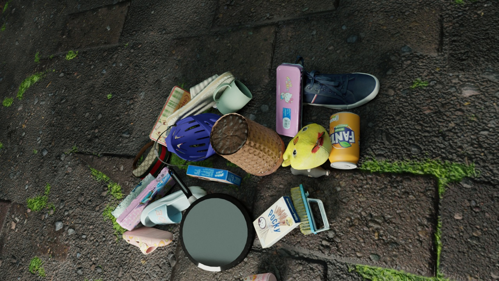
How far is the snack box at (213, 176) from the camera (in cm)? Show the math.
Edges: (186, 169), (241, 179)
Physical span across the line of sight ≈ 17.4 cm
Apparent span = √((241 - 186)² + (179 - 169)²) = 56 px
Focal length ≈ 360 px
Distance from the camera = focal length × physical span / apparent span = 360 × 17.4 / 56 = 111.9 cm
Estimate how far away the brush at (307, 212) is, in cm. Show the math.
Edges: (300, 184), (315, 234)
Physical span across the line of sight ≈ 14.0 cm
Apparent span = √((315 - 300)² + (234 - 184)²) = 52 px
Distance from the camera = focal length × physical span / apparent span = 360 × 14.0 / 52 = 96.9 cm
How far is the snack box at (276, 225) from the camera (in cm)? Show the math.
Edges: (257, 235), (294, 208)
Physical span across the line of sight ≈ 12.7 cm
Apparent span = √((294 - 257)² + (235 - 208)²) = 46 px
Distance from the camera = focal length × physical span / apparent span = 360 × 12.7 / 46 = 99.4 cm
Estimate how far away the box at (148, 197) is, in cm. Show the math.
Edges: (169, 169), (118, 224)
Physical span across the line of sight ≈ 24.6 cm
Apparent span = √((169 - 118)² + (224 - 169)²) = 75 px
Distance from the camera = focal length × physical span / apparent span = 360 × 24.6 / 75 = 118.1 cm
